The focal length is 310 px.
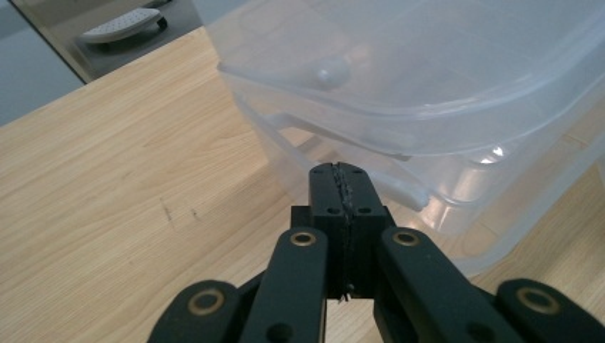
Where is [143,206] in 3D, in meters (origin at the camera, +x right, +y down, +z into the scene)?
(-0.151, 0.033, 0.292)

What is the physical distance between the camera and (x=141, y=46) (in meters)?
1.669

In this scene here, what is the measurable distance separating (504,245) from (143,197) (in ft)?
1.019

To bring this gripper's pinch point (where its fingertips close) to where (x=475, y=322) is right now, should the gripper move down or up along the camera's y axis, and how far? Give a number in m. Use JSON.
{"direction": "down", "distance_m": 0.016}

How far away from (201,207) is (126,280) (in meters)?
0.083

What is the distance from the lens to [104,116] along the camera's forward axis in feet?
1.247

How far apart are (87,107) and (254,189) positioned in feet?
0.907

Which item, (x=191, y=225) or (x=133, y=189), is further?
(x=133, y=189)

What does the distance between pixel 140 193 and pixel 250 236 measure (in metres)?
0.128

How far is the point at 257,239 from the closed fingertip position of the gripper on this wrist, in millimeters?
157

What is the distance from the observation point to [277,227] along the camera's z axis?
258 mm

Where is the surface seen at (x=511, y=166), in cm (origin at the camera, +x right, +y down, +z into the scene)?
(17.7, -0.4, 26.1)

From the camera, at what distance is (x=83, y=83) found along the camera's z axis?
1.249m

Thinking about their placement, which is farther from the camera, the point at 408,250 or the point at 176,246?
the point at 176,246

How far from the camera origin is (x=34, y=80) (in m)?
1.139

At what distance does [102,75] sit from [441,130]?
1.779 m

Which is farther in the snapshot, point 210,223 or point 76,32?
point 76,32

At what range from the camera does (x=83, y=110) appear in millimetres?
395

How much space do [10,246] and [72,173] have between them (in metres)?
0.084

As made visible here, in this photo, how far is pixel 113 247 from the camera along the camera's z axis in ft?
0.888

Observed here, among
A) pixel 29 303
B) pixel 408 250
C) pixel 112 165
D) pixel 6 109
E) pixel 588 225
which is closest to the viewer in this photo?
pixel 408 250

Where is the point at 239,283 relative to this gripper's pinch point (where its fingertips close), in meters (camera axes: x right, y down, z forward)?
(-0.058, 0.078, 0.122)

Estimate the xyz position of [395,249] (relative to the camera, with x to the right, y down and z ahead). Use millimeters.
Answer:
(21, 17, 69)

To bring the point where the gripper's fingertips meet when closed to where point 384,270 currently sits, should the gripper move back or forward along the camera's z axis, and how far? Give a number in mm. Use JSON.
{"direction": "back", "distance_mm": 42}

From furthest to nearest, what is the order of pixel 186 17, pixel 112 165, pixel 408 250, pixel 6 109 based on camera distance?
pixel 186 17 > pixel 6 109 > pixel 112 165 > pixel 408 250

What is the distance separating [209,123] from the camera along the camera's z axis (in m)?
0.344

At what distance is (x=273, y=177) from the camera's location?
0.288 metres
